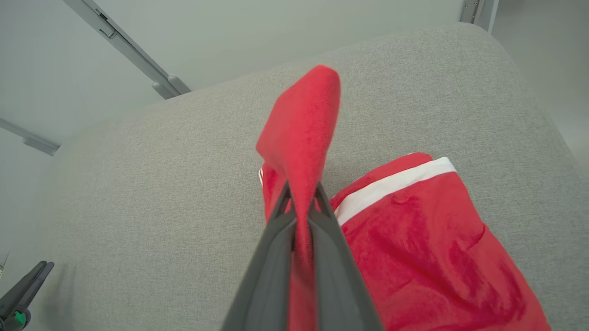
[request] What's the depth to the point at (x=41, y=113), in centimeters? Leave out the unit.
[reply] 91.5
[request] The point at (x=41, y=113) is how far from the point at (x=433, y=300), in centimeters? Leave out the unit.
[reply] 144.5
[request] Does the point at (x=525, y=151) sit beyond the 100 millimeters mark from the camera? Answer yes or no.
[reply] yes
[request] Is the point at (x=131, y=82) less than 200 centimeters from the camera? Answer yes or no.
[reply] yes
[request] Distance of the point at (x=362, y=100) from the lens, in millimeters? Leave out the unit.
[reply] 309
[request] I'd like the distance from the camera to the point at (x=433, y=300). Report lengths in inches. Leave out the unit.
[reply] 6.7
